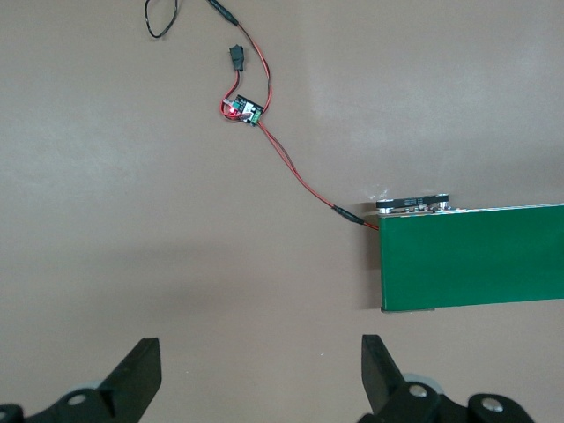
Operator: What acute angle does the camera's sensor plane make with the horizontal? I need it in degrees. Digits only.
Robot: 6
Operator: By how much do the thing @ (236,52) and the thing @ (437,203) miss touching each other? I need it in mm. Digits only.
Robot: 298
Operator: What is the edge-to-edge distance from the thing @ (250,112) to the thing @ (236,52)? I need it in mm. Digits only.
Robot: 41
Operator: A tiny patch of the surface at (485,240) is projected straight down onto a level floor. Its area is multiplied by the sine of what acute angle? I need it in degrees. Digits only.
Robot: 89
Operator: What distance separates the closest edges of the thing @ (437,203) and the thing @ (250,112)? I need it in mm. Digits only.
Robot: 227
